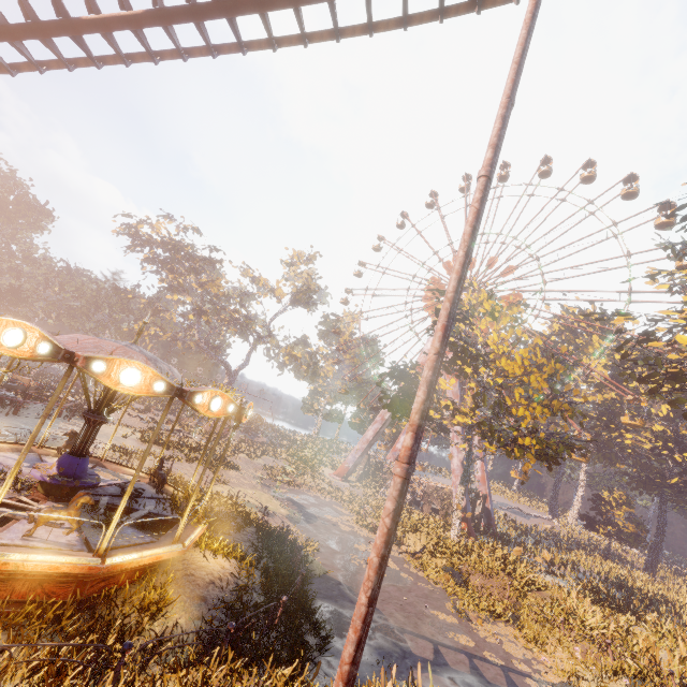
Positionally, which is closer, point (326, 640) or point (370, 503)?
point (326, 640)

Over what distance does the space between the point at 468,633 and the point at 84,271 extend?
9715 cm

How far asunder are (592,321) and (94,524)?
7105 cm

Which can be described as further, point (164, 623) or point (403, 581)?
point (403, 581)

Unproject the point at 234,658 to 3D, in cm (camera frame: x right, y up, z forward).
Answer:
(-216, -624, 680)

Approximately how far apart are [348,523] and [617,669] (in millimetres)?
15176

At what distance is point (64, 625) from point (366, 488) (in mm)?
32981

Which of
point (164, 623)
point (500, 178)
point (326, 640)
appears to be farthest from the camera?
point (500, 178)

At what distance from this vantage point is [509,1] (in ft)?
28.8

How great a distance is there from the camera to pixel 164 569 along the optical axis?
8344 mm

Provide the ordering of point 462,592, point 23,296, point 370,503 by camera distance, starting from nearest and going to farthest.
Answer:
1. point 462,592
2. point 370,503
3. point 23,296

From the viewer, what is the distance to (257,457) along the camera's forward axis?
108ft

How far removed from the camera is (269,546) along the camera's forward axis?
12656 mm

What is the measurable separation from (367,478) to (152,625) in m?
35.9

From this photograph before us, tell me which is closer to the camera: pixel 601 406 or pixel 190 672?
pixel 190 672

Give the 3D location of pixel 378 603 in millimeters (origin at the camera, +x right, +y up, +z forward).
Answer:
(1360, -10148, 13391)

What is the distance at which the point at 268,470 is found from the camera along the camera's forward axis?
30.5m

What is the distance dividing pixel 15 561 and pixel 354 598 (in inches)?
440

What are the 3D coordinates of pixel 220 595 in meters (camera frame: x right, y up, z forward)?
(-2.95, -6.05, 8.26)

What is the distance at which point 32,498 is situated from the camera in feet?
28.0

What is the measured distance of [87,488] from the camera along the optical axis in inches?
402

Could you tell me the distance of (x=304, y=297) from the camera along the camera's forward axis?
2473 inches

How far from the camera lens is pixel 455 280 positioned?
13.9 feet
